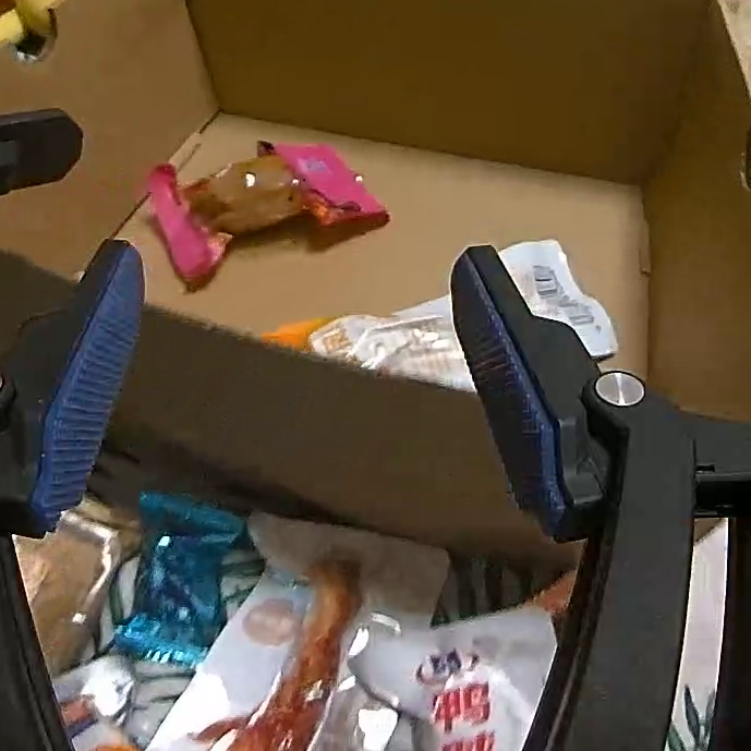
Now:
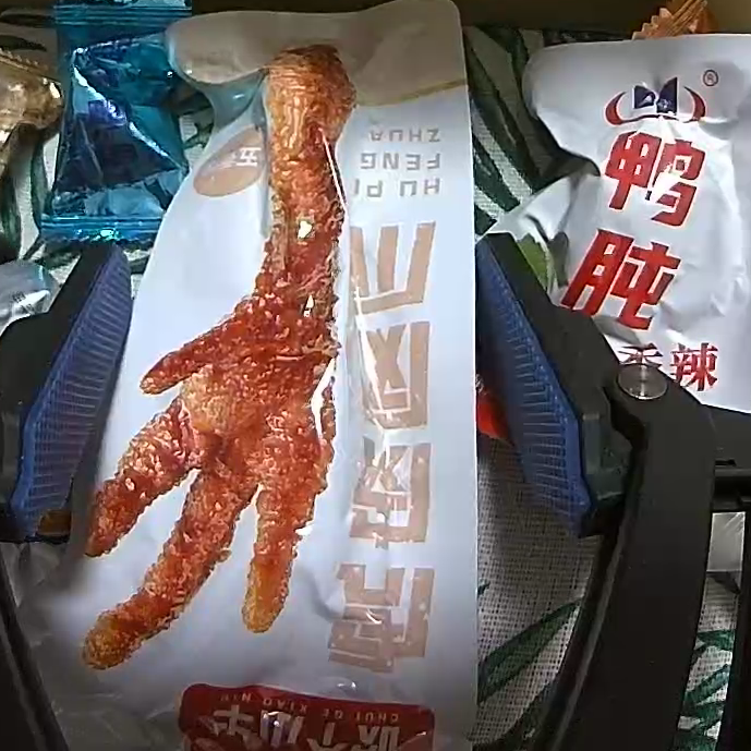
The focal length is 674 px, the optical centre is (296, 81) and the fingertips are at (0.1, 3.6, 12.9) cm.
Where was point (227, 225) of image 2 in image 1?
[258, 664]
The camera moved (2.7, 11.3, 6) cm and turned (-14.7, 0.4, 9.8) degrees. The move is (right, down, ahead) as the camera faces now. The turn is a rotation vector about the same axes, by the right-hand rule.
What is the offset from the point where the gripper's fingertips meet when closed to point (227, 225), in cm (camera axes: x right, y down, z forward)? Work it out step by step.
Match in image 1: (258, 664)
Lens distortion: too large to triangulate
Depth by eye ≈ 12.7 cm
Right of the camera = (x − centre x) × depth ÷ focal length = (227 − 296) × 12.7 ÷ 674 = -1.3 cm
Down from the camera = (y − centre y) × depth ÷ focal length = (225 − 81) × 12.7 ÷ 674 = 2.7 cm
From the fingertips = (right, down, depth) − fingertips = (-1.3, 2.7, 12.7) − (0.1, 3.6, 12.9) = (-1.4, -0.9, -0.2) cm
Would closing now pinch that exact spot? yes
